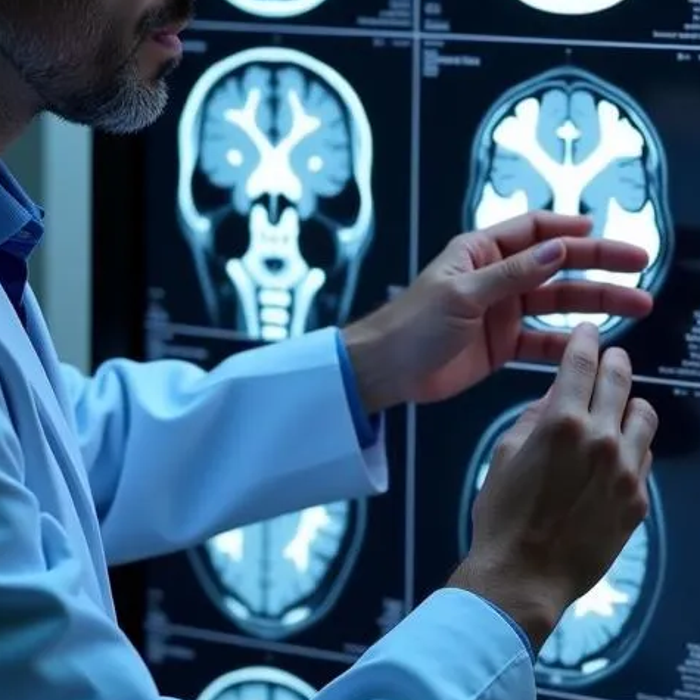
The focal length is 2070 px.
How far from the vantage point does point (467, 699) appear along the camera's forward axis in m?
1.05

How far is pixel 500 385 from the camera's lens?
161cm

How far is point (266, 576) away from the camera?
1.75 metres

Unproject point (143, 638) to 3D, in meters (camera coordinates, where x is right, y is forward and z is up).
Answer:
(-0.18, 1.81, -0.25)

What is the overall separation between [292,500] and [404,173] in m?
0.29

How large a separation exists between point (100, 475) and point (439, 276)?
0.29 meters

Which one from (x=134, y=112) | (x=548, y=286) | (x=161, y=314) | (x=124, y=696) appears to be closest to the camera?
(x=124, y=696)

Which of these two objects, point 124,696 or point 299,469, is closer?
point 124,696

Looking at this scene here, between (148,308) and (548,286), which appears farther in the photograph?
(148,308)

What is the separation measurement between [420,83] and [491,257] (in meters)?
0.20

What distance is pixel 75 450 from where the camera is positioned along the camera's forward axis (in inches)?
47.4

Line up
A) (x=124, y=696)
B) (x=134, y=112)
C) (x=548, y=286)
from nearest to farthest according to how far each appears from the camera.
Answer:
(x=124, y=696) < (x=134, y=112) < (x=548, y=286)

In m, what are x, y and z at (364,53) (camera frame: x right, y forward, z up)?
(0.01, 1.64, 0.24)

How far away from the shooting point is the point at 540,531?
1128mm

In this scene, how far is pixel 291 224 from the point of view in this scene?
5.57 ft

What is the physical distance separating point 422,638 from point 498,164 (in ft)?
2.00

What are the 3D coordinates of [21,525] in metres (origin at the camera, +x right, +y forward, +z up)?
(-0.15, 0.97, -0.08)

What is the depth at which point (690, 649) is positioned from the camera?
1.56 m

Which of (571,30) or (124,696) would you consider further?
(571,30)

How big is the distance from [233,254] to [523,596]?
69cm

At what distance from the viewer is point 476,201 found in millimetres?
1606

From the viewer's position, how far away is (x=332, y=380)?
4.86 ft

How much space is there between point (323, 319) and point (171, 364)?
175 mm
